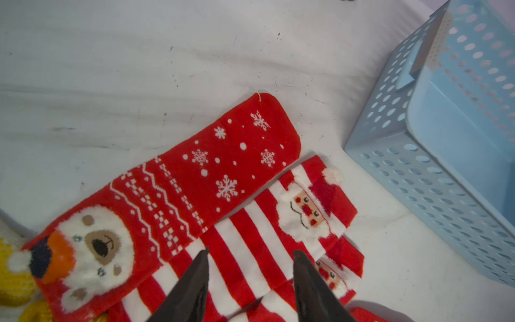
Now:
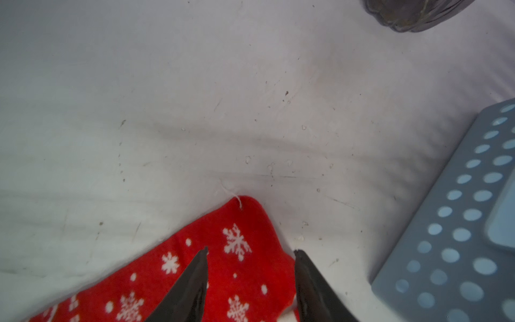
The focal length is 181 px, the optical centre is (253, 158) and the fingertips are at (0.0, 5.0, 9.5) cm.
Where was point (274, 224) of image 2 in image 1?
[284, 109]
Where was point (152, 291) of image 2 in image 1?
[211, 147]
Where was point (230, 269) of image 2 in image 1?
[259, 134]
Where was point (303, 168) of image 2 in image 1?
[295, 80]
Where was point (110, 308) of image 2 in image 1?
[186, 157]
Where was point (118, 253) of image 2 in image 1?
[180, 134]
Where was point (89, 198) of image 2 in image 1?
[154, 97]
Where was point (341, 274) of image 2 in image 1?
[326, 144]
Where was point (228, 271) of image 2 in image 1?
[258, 136]
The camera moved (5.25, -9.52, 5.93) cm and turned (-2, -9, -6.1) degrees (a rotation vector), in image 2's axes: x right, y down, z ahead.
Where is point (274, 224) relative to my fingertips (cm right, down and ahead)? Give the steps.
In image 1: (284, 109)
Lens distortion: small, but non-square pixels can throw off triangulation
Depth by eye ≈ 13.8 cm
Right of the camera ≈ 1.6 cm
Down from the camera ≈ 4.7 cm
Offset = (right, down, depth) - fingertips = (1.6, 4.7, 13.8) - (0.0, 5.0, 9.5) = (1.6, -0.3, 4.3) cm
If I closed now, would that point be between the fingertips? no
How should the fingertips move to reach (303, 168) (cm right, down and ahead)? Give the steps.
In image 1: (295, 80)
Lens distortion: small, but non-square pixels can throw off triangulation
Depth by eye ≈ 14.5 cm
Right of the camera = (x - centre x) · depth / focal length = (303 - 253) · 14.5 / 181 = 4.0 cm
Down from the camera = (y - centre y) · depth / focal length = (168 - 158) · 14.5 / 181 = 0.8 cm
Offset = (right, down, depth) - fingertips = (4.0, 0.8, 14.5) - (0.0, 5.0, 9.5) = (4.0, -4.2, 5.0) cm
If I closed now, would that point be between the fingertips? no
